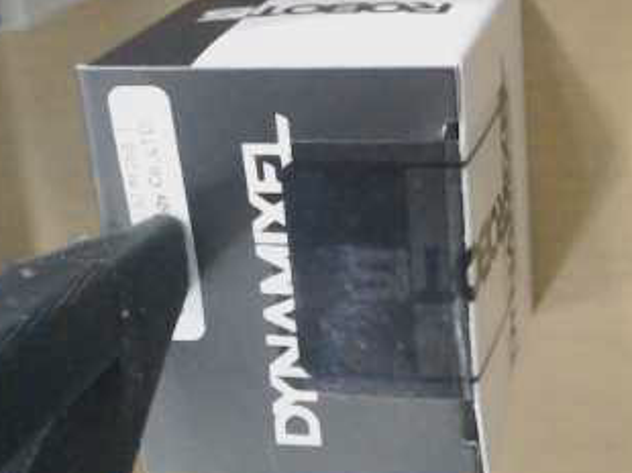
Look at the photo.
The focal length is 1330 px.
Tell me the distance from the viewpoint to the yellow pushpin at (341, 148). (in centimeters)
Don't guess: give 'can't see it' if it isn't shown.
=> can't see it
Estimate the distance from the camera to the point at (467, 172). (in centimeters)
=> 15.0
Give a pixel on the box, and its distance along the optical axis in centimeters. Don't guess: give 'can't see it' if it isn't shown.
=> (323, 241), 15.7 cm
